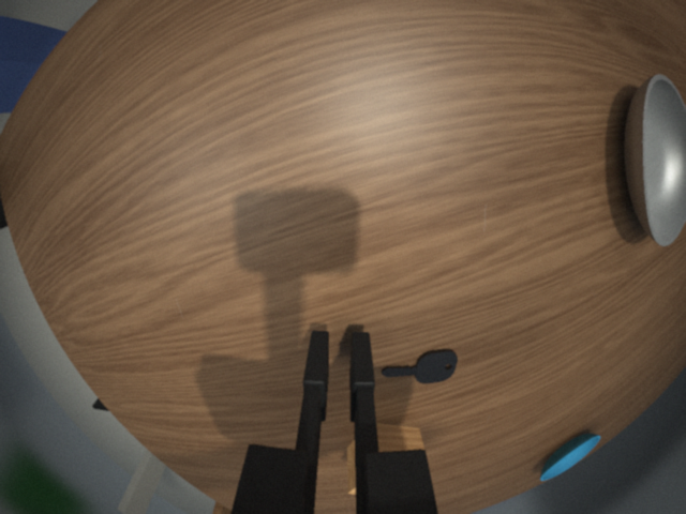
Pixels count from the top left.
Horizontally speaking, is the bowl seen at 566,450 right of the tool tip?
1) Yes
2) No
1)
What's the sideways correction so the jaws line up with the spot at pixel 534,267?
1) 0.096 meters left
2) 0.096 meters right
2)
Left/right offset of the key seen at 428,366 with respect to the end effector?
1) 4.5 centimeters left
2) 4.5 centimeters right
2)
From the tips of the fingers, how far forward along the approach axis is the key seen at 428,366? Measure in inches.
0.3 inches
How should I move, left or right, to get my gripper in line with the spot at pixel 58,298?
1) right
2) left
2)
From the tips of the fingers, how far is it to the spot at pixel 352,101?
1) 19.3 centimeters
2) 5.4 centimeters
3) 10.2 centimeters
3)
